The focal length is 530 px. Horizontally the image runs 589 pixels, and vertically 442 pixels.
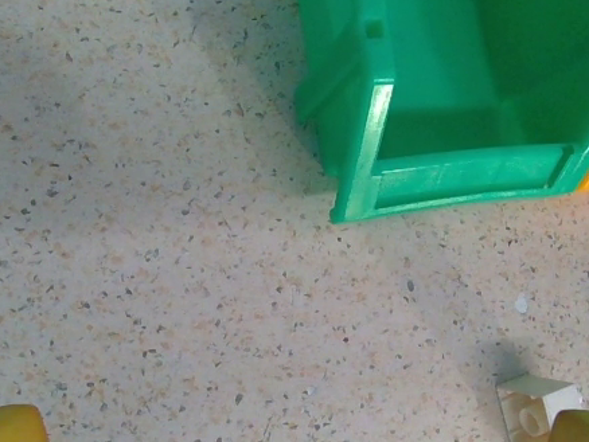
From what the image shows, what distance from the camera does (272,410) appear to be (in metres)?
0.220

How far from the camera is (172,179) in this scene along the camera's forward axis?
0.223 meters

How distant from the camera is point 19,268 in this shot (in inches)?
7.88

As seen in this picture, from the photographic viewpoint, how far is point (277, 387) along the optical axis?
0.728 feet

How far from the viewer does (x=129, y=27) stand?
0.746 ft

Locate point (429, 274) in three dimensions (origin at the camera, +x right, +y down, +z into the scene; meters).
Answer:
(0.065, 0.026, 0.252)

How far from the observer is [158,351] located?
210 mm

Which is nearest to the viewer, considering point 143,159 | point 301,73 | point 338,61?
point 338,61

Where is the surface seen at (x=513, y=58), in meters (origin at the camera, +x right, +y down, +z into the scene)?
(0.106, -0.079, 0.258)

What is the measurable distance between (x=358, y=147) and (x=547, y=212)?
14.6 cm

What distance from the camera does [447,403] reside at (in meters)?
0.244

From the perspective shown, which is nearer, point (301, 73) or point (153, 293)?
point (153, 293)

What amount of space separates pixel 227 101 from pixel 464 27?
13.2cm

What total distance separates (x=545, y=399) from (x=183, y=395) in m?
0.156

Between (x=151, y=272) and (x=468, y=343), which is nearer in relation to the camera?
(x=151, y=272)

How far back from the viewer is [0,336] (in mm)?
194

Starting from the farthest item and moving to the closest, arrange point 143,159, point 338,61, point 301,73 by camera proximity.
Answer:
1. point 301,73
2. point 143,159
3. point 338,61

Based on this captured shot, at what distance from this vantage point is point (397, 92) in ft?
0.844

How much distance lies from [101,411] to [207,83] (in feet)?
0.474

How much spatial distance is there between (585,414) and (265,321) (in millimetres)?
155

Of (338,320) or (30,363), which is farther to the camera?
(338,320)

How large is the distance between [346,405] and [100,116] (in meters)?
0.163

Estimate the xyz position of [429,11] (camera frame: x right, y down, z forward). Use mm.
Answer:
(68, -106, 270)
